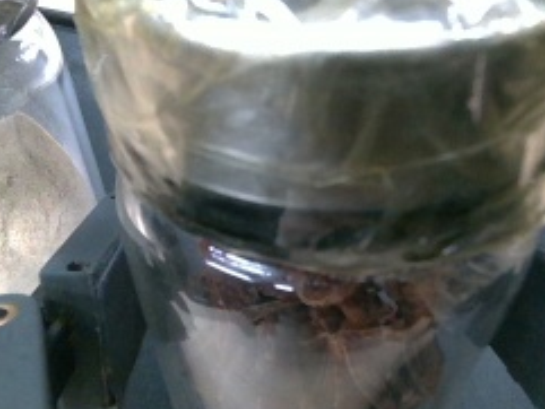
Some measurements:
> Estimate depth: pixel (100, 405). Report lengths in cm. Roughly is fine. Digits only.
8
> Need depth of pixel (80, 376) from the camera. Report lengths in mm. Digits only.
82
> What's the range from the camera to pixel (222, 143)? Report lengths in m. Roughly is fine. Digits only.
0.06
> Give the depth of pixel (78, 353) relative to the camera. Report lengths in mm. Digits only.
81
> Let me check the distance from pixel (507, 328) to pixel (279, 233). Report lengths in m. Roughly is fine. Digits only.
0.06
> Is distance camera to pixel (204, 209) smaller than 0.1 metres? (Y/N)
Y.
